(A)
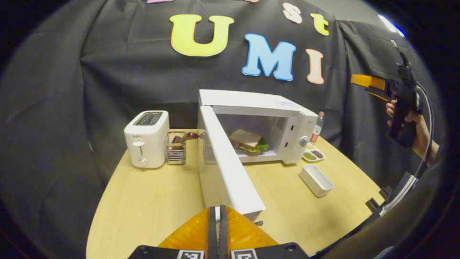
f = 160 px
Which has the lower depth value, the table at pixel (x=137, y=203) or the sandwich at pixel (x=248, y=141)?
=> the table
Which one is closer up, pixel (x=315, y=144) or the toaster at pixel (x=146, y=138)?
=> the toaster at pixel (x=146, y=138)
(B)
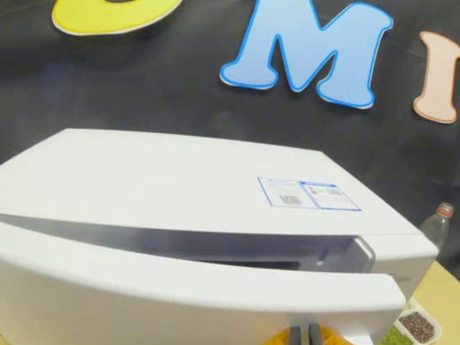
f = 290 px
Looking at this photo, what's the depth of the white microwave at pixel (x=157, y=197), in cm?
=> 21.2 cm
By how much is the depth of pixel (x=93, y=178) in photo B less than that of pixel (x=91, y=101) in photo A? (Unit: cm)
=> 33.8 cm
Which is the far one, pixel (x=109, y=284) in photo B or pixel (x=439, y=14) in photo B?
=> pixel (x=439, y=14) in photo B
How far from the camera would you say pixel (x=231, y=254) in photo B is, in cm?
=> 18.5 cm
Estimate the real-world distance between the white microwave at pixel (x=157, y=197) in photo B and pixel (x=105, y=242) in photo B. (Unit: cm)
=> 5.8 cm
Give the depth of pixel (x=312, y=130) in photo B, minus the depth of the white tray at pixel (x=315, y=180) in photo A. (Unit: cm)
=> 11.8 cm
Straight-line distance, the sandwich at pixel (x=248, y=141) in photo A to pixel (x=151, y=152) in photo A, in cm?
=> 38.8 cm
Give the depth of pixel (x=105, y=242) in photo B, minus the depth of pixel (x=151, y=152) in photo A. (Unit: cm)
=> -30.2 cm
